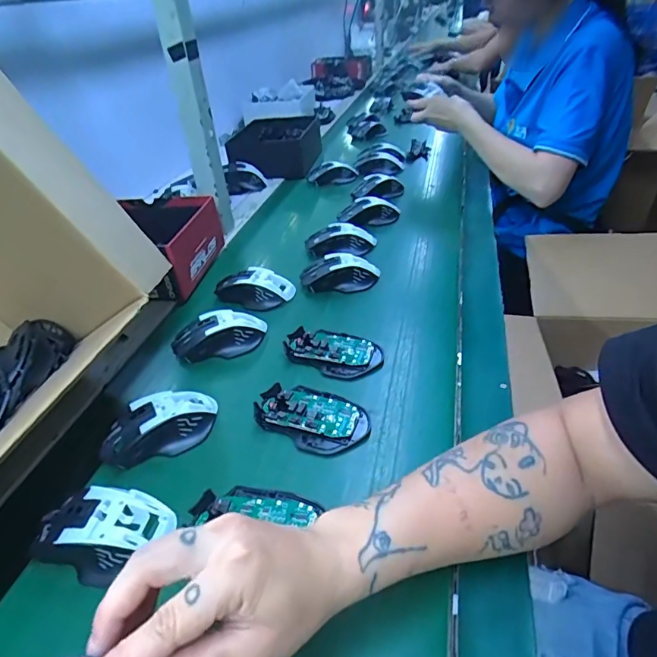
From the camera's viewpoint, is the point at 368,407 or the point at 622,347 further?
the point at 368,407

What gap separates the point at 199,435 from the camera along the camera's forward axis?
466 millimetres

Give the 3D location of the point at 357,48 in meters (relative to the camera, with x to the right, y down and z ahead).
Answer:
(0.145, -1.390, 2.297)

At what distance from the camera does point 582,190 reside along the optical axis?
904mm

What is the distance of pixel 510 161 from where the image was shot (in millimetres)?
772

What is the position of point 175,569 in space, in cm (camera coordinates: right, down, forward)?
(-7.9, 12.4, 23.8)

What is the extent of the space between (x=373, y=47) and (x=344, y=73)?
0.631 metres

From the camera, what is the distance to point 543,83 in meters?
0.846

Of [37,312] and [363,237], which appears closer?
[37,312]

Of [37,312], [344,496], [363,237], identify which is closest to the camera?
[344,496]

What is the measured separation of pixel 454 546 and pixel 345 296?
0.407 m

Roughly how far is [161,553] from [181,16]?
68.7 cm

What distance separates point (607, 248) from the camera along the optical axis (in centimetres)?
79.8

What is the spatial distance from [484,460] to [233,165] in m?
0.870

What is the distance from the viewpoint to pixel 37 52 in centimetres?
79.0

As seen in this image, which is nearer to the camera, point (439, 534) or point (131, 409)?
point (439, 534)

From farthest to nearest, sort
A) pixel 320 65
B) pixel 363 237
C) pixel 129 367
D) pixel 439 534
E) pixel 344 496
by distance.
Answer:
pixel 320 65 → pixel 363 237 → pixel 129 367 → pixel 344 496 → pixel 439 534

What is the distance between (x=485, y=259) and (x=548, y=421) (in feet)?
1.281

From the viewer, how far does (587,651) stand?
0.408m

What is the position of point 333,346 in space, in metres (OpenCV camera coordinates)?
(0.006, 0.021, 0.548)

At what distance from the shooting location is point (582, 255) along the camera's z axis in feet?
2.643

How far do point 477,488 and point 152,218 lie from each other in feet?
2.277

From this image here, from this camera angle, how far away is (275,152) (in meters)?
1.111
